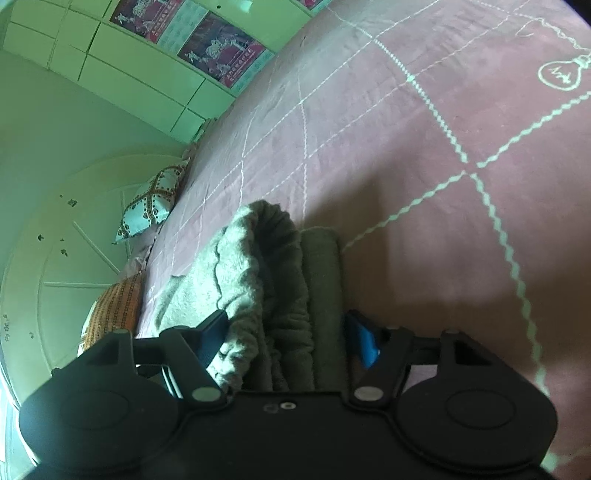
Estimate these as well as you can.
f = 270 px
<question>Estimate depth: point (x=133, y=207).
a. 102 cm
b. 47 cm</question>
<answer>a</answer>
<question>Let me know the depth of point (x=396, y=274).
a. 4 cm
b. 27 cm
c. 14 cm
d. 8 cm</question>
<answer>c</answer>
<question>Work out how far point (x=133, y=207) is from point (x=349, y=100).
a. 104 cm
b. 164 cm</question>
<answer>a</answer>
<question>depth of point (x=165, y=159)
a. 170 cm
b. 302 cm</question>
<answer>a</answer>
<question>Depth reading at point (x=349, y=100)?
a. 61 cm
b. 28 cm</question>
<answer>b</answer>
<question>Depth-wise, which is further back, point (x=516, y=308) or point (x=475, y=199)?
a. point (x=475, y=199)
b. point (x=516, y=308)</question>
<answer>a</answer>
